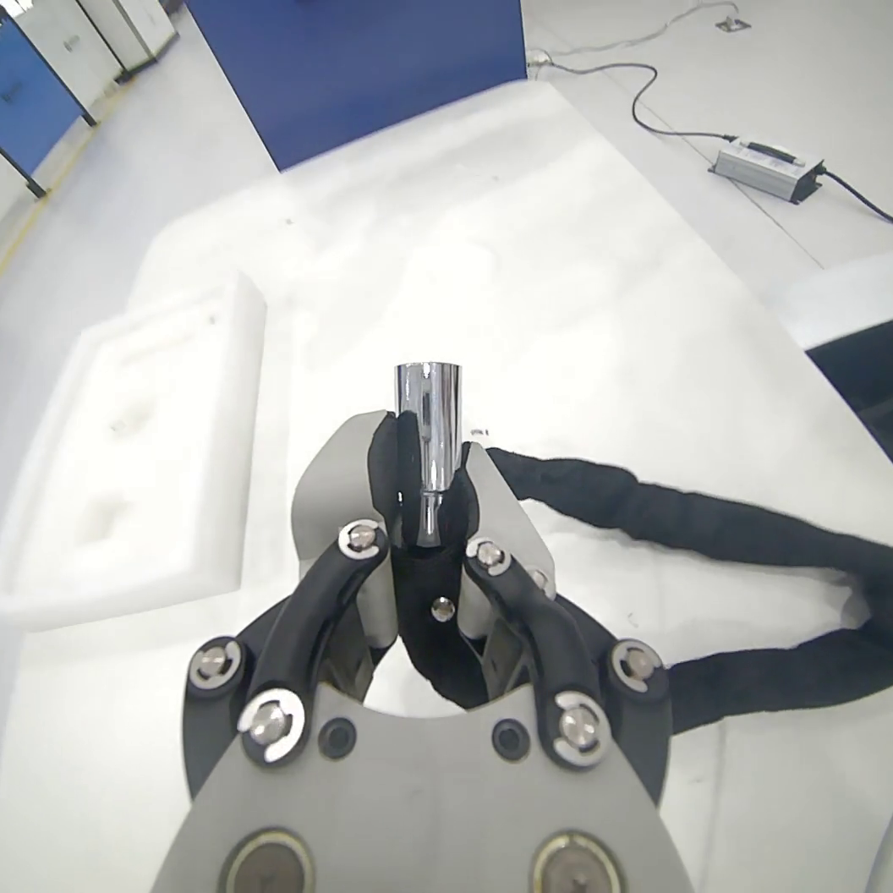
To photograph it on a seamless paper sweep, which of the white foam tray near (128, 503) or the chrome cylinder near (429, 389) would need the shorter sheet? the chrome cylinder
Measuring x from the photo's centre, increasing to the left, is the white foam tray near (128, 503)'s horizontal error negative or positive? positive
